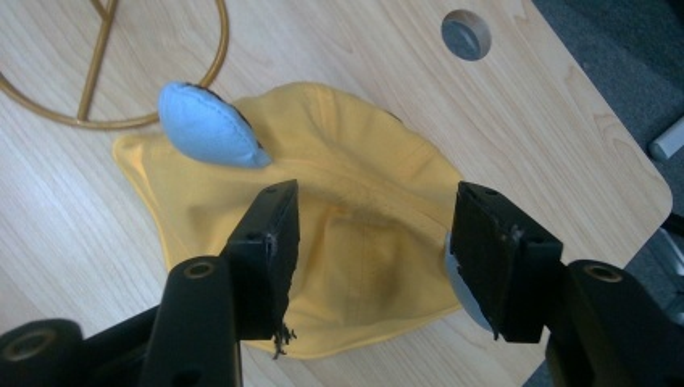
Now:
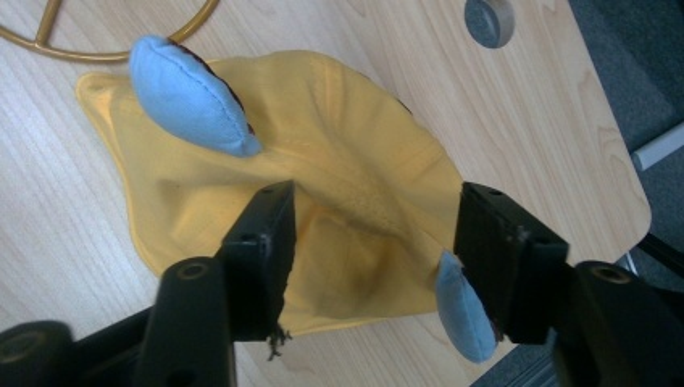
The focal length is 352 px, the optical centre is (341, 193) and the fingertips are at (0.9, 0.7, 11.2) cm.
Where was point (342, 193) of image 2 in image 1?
[344, 187]
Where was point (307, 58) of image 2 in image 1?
[300, 87]
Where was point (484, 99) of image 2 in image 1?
[476, 106]
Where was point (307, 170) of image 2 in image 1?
[311, 172]
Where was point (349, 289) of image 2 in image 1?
[370, 288]
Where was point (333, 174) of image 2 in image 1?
[333, 173]
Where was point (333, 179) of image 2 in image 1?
[334, 177]
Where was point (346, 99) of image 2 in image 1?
[339, 113]
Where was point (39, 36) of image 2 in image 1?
[80, 114]
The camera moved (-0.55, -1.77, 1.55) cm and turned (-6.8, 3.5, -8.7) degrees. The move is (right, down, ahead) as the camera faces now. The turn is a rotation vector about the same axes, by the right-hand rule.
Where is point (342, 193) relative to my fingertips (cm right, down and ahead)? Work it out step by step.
Same point in image 1: (344, 187)
Lens distortion: small
With the camera's turn undone = (344, 187) rotated by (6.8, -3.5, 8.7) degrees = (327, 144)
Shift in y = 144 - 193 = -49 px
Pixels from centre = 144 - 193 = -49 px
Depth = (focal length * move down - pixels from centre * move ahead) / shift = (352 * (-1.77) - (-49) * 1.55) / (-49) = (-623.04 - (-75.95)) / (-49) = -547.09 / (-49) = 11.2 cm
Right of the camera = (x - centre x) * depth / focal length = (342 - 341) * 11.2 / 352 = 0.0 cm
Down from the camera = (y - centre y) * depth / focal length = (193 - 193) * 11.2 / 352 = 0.0 cm
Offset = (right, down, depth) - fingertips = (0.0, 0.0, 11.2) - (0.9, 0.7, 11.2) = (-0.9, -0.7, 0.0) cm
Is that point where the fingertips would close? yes
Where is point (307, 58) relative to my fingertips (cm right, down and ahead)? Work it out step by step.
Same point in image 1: (300, 87)
Lens distortion: small
With the camera's turn undone = (300, 87) rotated by (6.8, -3.5, 8.7) degrees = (296, 32)
Shift in y = 32 - 58 = -26 px
Pixels from centre = 32 - 193 = -161 px
Depth = (focal length * move down - pixels from centre * move ahead) / shift = (352 * (-1.77) - (-161) * 1.55) / (-26) = (-623.04 - (-249.55)) / (-26) = -373.49 / (-26) = 14.4 cm
Right of the camera = (x - centre x) * depth / focal length = (307 - 341) * 14.4 / 352 = -1.4 cm
Down from the camera = (y - centre y) * depth / focal length = (58 - 193) * 14.4 / 352 = -5.5 cm
Offset = (right, down, depth) - fingertips = (-1.4, -5.5, 14.4) - (0.9, 0.7, 11.2) = (-2.3, -6.2, 3.2) cm
Is that point where the fingertips would close? no
